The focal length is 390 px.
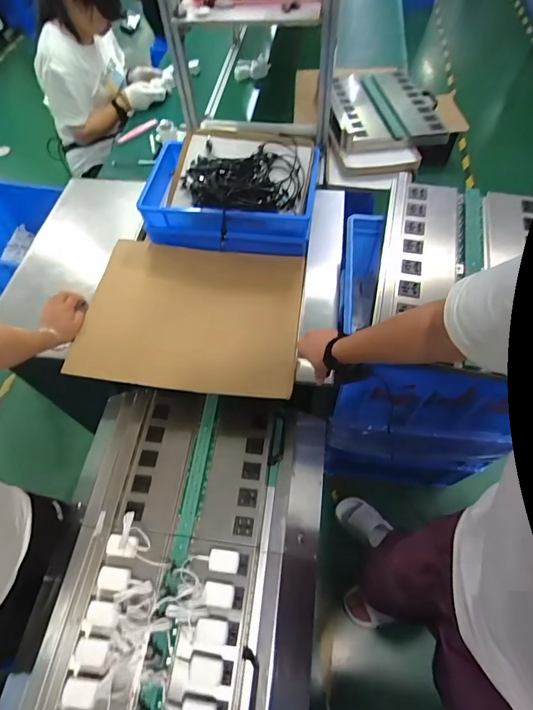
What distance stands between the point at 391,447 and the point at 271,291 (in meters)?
0.553

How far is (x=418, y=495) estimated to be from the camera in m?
1.551

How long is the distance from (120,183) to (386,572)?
1207mm

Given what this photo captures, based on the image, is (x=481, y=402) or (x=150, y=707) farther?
(x=481, y=402)

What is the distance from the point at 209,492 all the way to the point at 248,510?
0.099 m

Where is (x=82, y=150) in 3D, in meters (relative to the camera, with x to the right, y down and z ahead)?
(-0.740, -0.823, 1.577)

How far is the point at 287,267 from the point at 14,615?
1027 millimetres

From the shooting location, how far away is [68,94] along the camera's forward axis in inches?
55.24

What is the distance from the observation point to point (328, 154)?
1.285 metres

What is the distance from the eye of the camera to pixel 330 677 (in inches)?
50.41

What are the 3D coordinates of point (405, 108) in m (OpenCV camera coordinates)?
(0.478, -0.851, 1.352)

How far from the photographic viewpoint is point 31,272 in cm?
110.4

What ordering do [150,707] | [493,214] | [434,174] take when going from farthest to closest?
[434,174] > [493,214] > [150,707]

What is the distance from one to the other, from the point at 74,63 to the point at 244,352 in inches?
49.83

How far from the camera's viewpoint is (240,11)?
3.335 ft

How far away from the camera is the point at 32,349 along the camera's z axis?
0.756 metres

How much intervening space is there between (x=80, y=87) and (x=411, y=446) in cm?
164.4

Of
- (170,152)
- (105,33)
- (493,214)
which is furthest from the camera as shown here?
(105,33)

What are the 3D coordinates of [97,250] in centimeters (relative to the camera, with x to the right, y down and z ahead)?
(-48.8, -30.3, 113.1)

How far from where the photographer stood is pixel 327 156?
1285 millimetres

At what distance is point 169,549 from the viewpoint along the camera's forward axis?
836 millimetres

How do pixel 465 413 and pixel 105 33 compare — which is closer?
pixel 465 413

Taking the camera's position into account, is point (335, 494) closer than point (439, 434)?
No
